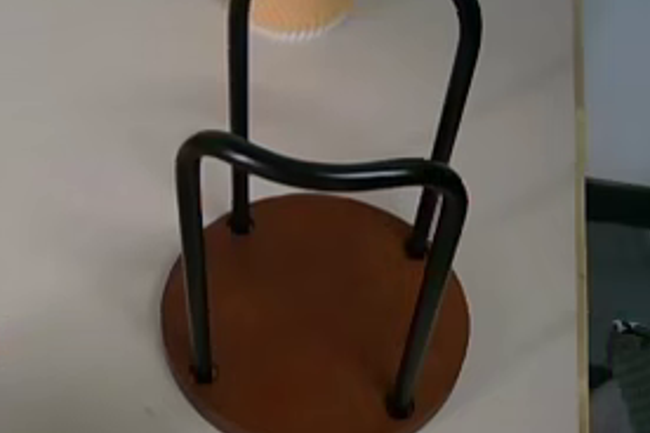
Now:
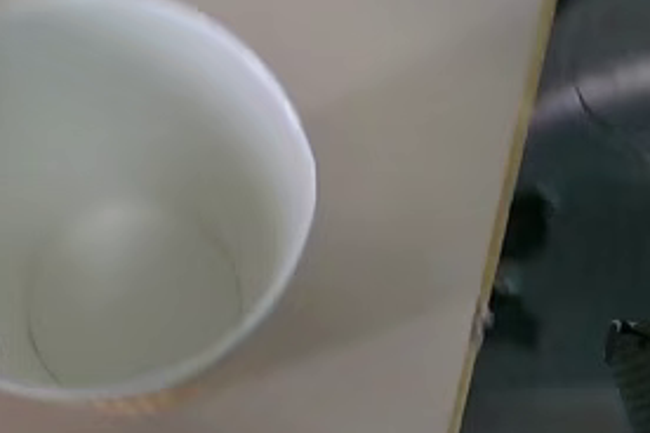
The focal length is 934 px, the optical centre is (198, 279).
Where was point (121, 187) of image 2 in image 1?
out of view
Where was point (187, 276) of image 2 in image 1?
out of view
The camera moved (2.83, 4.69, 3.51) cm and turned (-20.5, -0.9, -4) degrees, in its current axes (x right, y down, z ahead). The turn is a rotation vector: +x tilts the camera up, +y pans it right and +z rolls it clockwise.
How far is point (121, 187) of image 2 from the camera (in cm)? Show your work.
In image 1: out of view, so can't triangulate
Depth by eye ~ 22.8 cm
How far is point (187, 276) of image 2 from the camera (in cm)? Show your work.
In image 1: out of view, so can't triangulate
Depth by eye ~ 23.8 cm
